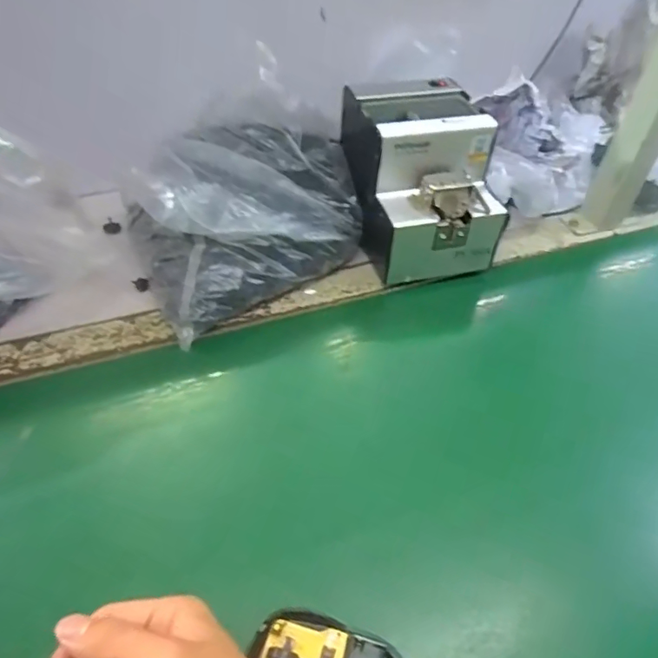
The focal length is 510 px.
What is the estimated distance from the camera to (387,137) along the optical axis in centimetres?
48.8

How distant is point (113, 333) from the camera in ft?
1.62

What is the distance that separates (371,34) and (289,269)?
17.39 inches

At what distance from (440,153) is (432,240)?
90mm

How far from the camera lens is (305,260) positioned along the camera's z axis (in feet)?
1.71

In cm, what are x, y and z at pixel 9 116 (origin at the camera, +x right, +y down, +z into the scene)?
(-28.3, -18.8, 45.3)

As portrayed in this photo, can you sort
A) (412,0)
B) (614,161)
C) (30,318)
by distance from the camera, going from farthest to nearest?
(412,0), (614,161), (30,318)

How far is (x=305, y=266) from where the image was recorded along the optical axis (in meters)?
0.52

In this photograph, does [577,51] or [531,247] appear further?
[577,51]

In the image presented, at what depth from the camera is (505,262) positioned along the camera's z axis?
1.950 feet

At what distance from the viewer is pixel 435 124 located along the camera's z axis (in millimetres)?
500

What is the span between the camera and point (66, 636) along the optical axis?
0.806ft

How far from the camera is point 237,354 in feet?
1.66

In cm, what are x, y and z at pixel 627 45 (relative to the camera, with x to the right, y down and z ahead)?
(43.5, -41.4, 74.7)

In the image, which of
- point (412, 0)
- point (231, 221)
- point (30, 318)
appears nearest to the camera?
point (231, 221)

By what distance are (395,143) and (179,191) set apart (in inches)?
8.19

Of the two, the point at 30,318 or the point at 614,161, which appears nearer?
the point at 30,318

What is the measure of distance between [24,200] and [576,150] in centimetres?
65.8

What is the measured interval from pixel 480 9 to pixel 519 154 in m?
0.24

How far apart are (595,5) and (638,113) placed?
0.902 feet

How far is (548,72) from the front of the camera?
0.76 m

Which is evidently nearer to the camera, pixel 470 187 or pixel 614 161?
pixel 470 187

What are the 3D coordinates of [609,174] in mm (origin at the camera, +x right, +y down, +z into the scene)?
(322, -177, 587)
